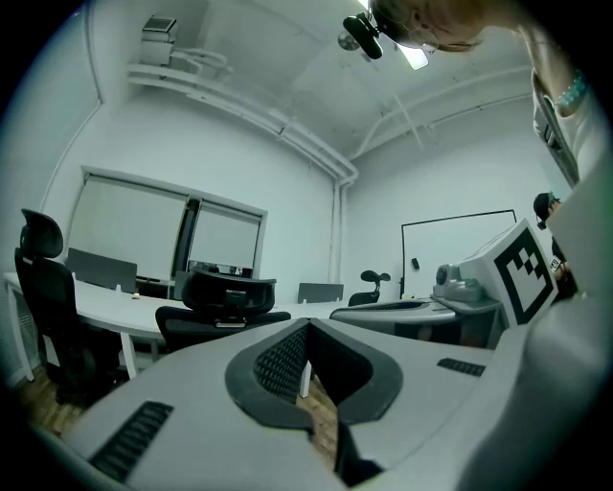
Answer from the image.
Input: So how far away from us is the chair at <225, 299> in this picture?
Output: 370 mm
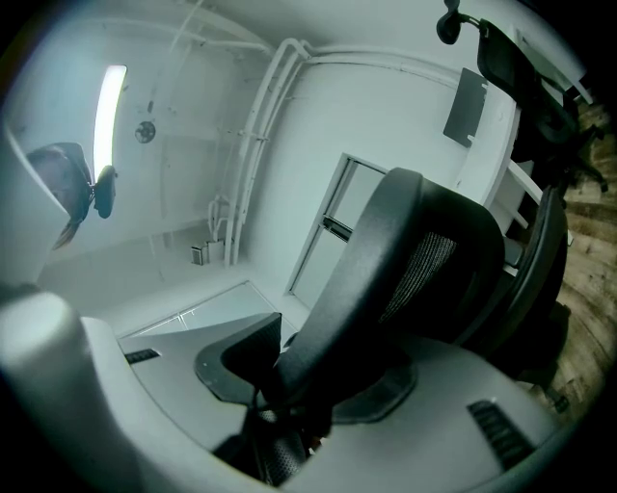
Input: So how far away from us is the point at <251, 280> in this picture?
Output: 2281 mm
